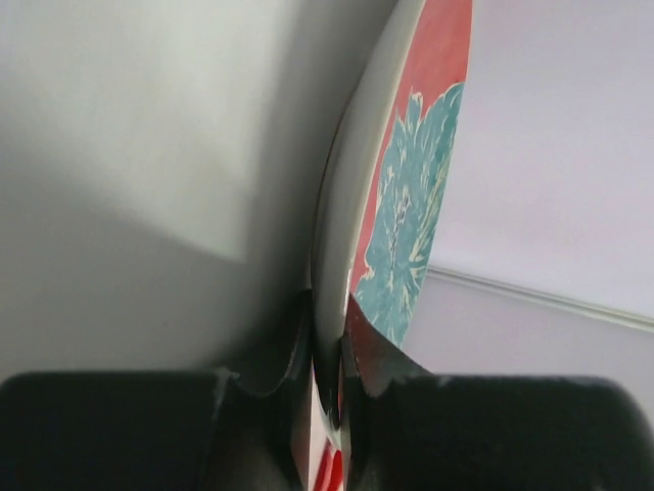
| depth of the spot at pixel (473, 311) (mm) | 979 |
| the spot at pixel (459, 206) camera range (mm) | 704 |
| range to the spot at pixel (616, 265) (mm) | 649 |
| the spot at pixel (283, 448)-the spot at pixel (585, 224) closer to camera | spot at pixel (283, 448) |
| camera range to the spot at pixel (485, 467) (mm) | 29 |
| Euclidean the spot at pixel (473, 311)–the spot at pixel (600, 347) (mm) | 284 |
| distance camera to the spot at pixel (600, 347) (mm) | 891 |
